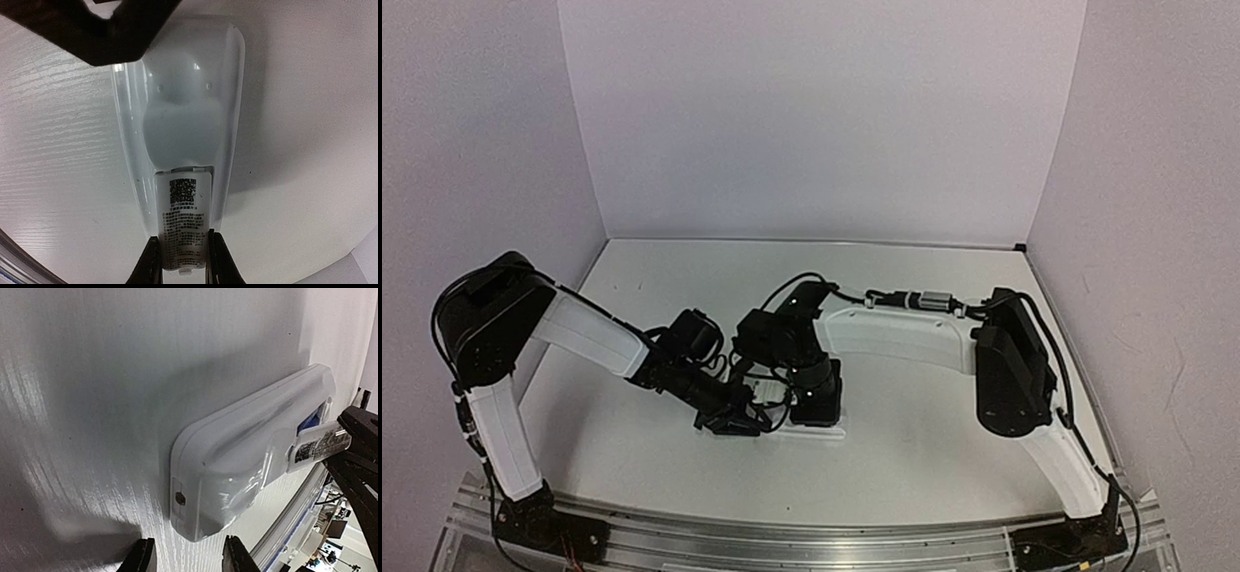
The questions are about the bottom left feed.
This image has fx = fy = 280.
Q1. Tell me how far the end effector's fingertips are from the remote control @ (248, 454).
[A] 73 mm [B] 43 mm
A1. B

